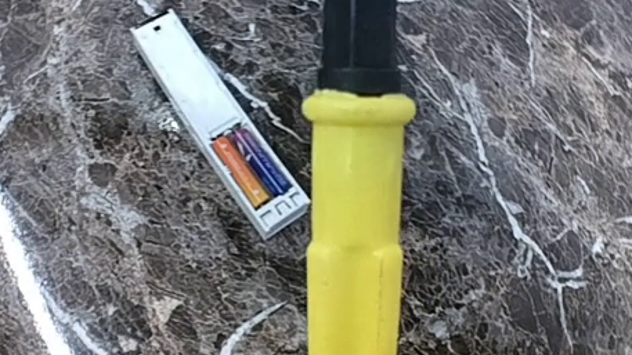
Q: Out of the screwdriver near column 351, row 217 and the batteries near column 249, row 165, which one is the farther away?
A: the batteries
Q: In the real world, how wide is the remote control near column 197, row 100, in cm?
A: about 3 cm
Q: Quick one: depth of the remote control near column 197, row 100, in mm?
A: about 255 mm
